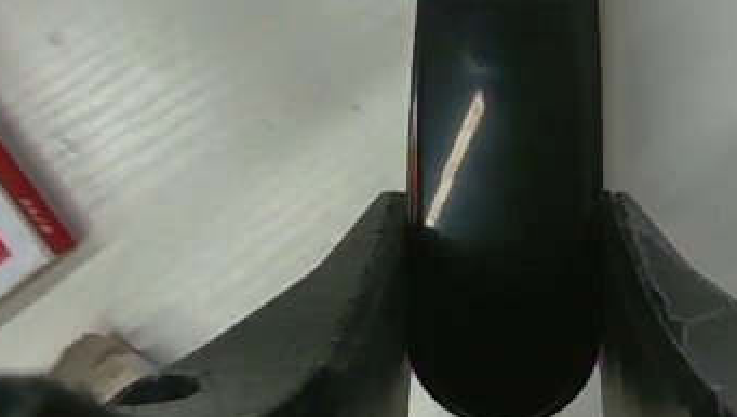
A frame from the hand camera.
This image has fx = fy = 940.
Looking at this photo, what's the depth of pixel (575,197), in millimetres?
125 mm
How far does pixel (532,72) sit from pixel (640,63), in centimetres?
5.1 cm
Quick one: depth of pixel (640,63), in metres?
0.167 m
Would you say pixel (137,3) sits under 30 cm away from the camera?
yes
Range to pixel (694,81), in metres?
0.166 m
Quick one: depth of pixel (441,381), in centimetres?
13.0 cm
